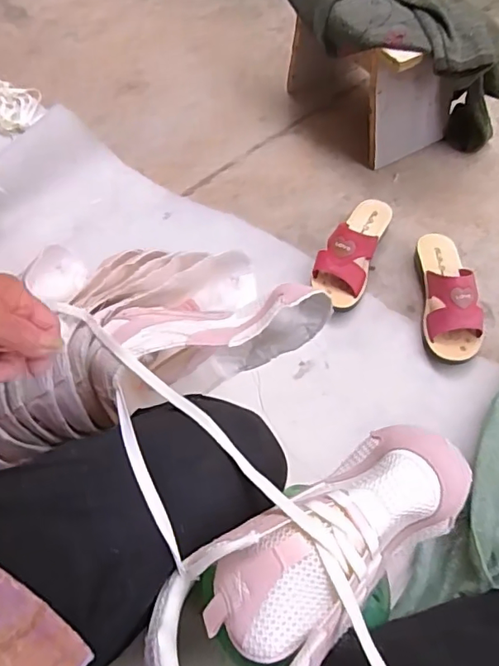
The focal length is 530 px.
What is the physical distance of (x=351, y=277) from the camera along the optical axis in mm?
821

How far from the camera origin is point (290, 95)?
1.08 m

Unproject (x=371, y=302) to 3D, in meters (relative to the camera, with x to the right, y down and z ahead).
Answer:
(0.194, -0.049, 0.846)

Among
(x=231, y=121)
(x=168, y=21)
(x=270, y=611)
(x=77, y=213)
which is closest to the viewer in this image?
(x=270, y=611)

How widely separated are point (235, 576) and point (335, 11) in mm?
855

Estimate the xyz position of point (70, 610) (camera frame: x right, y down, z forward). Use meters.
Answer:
(-0.106, 0.164, 0.315)

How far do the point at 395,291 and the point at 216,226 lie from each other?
13.21 inches

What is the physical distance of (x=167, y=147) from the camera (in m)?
1.09

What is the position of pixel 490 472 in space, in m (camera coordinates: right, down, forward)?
(0.309, 0.179, 0.682)

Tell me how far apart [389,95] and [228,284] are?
0.54 metres

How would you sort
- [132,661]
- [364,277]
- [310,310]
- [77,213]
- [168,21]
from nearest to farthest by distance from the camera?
1. [310,310]
2. [132,661]
3. [364,277]
4. [77,213]
5. [168,21]

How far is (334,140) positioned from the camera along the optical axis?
102.8 cm

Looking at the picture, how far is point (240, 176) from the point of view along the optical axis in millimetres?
1015

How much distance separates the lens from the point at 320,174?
100.4cm

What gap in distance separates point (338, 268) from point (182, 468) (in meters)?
0.53

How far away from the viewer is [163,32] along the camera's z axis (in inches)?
50.85

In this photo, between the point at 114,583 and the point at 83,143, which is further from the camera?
the point at 83,143

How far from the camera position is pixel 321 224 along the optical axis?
960 mm

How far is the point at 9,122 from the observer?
1.11 metres

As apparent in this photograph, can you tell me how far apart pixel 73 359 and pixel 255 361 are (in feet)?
0.62

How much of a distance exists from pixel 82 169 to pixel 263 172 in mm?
343

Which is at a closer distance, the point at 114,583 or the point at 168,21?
the point at 114,583

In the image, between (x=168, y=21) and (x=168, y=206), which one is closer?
(x=168, y=206)
